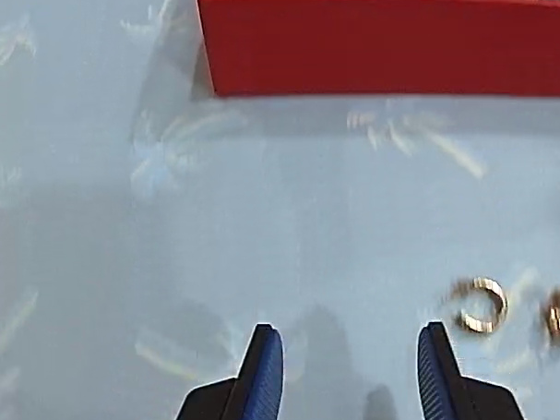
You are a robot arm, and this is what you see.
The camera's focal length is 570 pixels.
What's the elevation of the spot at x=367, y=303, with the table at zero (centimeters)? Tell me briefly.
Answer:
It's 0.0cm up.
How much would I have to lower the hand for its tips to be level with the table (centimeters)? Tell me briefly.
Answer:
The tips are 3.4cm up.
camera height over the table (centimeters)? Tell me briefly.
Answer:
The camera is at 15.9cm.
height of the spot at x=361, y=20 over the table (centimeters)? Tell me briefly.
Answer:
It's 3.9cm up.
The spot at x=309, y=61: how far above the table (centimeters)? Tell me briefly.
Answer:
It's 2.0cm up.
